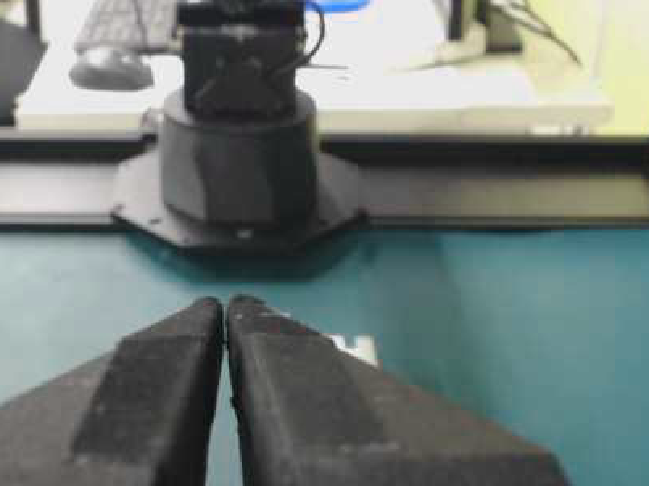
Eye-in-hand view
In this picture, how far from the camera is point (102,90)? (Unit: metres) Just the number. 1.014
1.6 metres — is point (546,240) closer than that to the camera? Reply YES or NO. YES
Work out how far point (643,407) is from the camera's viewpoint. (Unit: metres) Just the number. 0.531
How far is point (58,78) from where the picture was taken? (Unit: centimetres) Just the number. 104.4
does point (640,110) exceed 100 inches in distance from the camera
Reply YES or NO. NO
